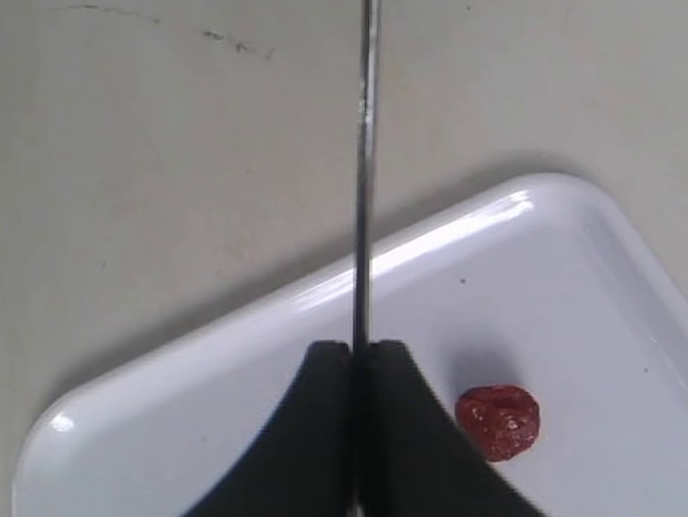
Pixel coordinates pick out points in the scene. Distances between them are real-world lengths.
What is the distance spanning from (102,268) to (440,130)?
0.574 feet

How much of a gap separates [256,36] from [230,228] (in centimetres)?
12.3

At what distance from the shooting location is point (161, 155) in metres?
0.381

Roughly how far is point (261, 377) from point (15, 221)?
0.187 meters

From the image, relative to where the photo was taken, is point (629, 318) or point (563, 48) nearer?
point (629, 318)

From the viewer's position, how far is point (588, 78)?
1.016 ft

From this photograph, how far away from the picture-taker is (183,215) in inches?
14.03

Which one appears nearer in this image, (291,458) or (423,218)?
(291,458)

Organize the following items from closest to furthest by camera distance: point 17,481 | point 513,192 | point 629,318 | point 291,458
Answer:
point 291,458 → point 629,318 → point 513,192 → point 17,481

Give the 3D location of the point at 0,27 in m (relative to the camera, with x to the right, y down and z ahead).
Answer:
(-0.234, -0.158, 0.497)

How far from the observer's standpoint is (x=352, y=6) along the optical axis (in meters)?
0.383

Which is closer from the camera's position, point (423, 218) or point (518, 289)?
point (518, 289)

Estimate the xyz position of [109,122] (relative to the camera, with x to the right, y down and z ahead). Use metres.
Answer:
(-0.131, -0.076, 0.409)

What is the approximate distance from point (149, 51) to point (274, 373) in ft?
0.750

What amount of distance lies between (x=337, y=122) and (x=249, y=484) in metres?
0.284

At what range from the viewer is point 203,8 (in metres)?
0.428

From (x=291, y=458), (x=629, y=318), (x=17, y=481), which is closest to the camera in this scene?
(x=291, y=458)

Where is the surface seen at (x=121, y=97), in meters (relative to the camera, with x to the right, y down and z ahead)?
(-0.127, -0.092, 0.415)

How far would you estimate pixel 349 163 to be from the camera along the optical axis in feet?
1.099

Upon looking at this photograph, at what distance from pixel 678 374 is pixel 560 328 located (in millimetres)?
40

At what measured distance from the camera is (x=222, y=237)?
1.120 ft

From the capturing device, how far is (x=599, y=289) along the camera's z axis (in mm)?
265

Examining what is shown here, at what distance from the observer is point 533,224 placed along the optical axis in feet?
0.938
